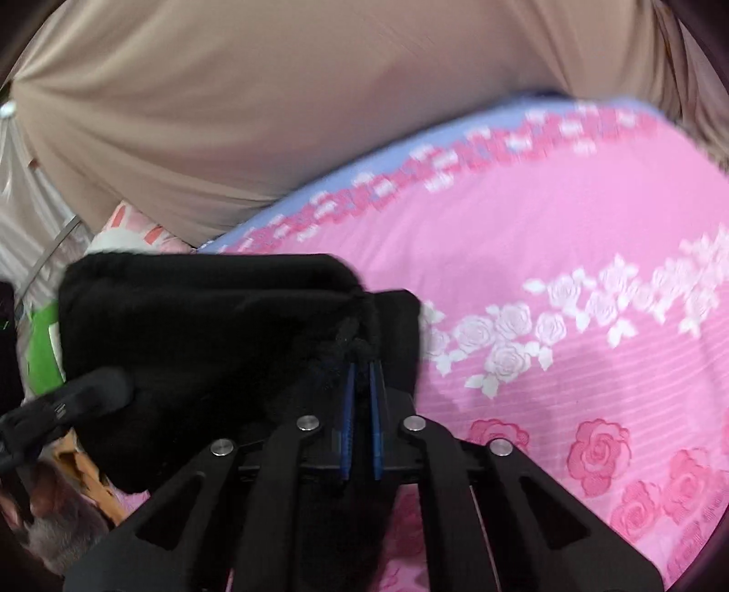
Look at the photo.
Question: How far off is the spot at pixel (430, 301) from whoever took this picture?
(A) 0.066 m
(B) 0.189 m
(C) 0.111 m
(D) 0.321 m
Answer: (B) 0.189 m

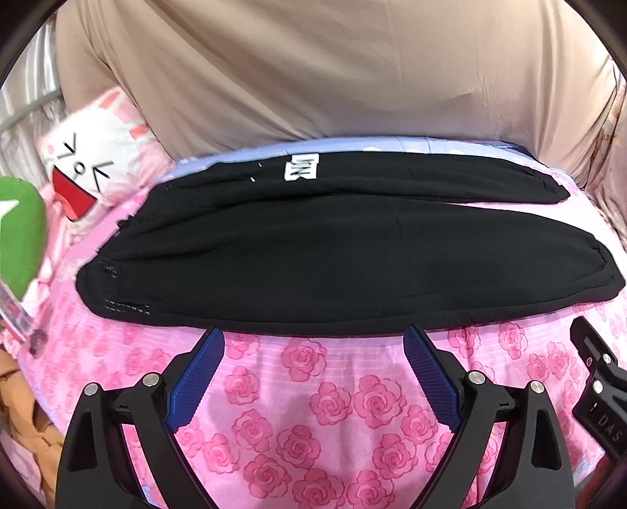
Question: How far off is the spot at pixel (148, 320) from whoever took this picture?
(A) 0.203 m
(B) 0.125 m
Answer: (A) 0.203 m

